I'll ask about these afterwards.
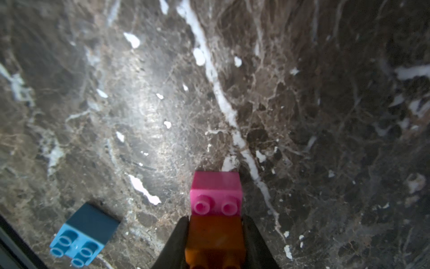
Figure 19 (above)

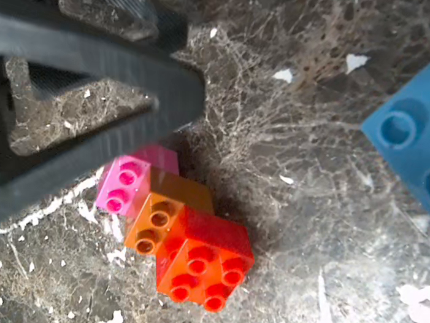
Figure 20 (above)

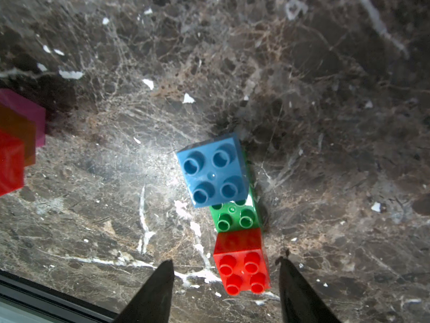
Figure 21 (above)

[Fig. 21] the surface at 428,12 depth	88 millimeters.
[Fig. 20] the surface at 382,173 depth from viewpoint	157 millimeters.
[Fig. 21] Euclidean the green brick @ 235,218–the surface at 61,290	258 millimeters.
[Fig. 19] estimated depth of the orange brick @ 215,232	82 millimeters.
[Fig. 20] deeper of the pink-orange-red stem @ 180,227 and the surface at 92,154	The pink-orange-red stem @ 180,227.
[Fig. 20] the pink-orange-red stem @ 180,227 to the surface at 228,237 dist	21 millimeters.
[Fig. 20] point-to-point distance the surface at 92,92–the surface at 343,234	161 millimeters.
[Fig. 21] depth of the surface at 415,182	114 millimeters.
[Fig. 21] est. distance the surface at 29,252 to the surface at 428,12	382 millimeters.
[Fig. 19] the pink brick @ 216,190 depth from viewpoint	88 millimeters.
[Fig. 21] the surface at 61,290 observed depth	230 millimeters.
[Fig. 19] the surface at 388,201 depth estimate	111 millimeters.
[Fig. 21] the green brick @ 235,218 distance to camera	125 millimeters.
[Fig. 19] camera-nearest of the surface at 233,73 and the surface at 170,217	The surface at 233,73.
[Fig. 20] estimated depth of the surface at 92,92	247 millimeters.
